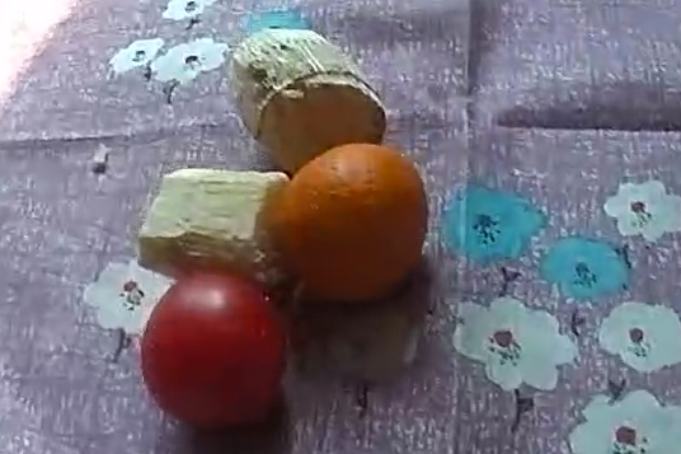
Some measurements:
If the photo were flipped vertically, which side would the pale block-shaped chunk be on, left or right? left
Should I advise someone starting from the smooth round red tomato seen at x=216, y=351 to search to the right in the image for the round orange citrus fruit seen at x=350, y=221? yes
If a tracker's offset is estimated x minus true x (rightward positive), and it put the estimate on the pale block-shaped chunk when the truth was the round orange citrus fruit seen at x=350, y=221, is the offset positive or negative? negative
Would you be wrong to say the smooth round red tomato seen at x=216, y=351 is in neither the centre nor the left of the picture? yes
